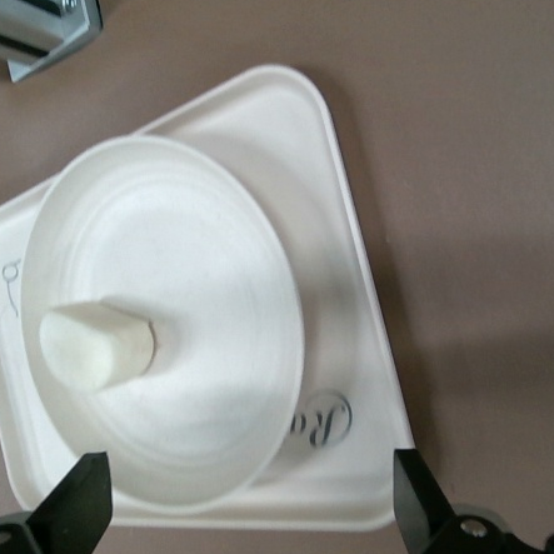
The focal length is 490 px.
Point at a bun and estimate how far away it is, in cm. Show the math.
Position in the image: (96, 344)
Edge pixels: (43, 356), (152, 334)
Apparent span = sqrt((152 - 43)^2 + (356 - 334)^2) = 111 px
Real span ≈ 6.2 cm
Depth = focal length * real span / apparent span = 490 * 6.2 / 111 = 27.4 cm
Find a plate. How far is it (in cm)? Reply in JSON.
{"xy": [206, 269], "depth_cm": 26.4}
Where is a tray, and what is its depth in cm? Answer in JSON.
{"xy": [332, 293], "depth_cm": 23.1}
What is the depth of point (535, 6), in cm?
18.4
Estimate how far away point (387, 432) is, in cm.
22.4
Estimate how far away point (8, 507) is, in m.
0.385
